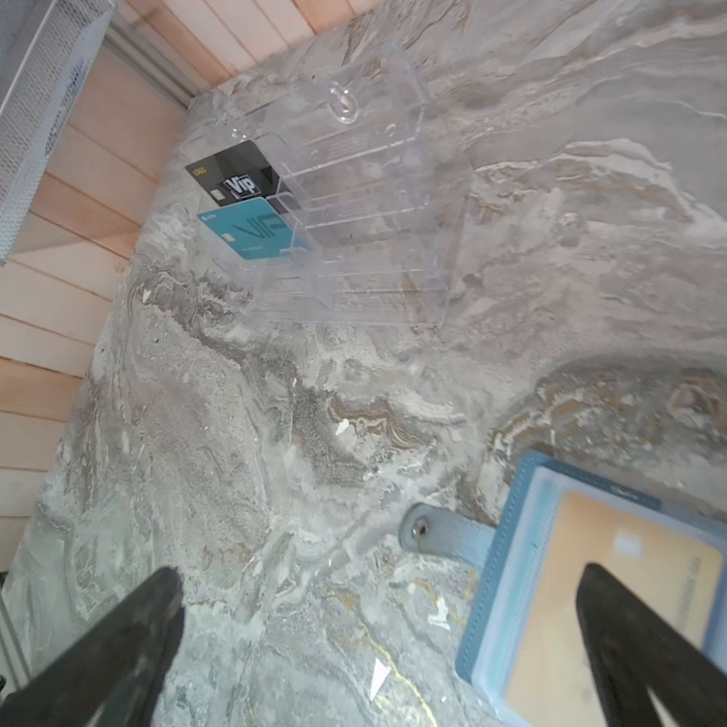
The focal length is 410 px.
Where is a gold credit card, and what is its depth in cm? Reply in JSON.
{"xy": [669, 566], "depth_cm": 15.2}
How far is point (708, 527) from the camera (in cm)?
15.2
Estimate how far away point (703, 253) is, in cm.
18.5
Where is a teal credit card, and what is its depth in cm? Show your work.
Location: (249, 225)
Edge pixels: (229, 205), (273, 257)
Span in the image = sqrt((273 - 229)^2 + (257 - 205)^2) = 68 px
True span ≈ 5.1 cm
Distance from the camera = focal length * true span / span in the image = 410 * 5.1 / 68 = 30.8 cm
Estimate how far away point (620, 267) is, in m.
0.204
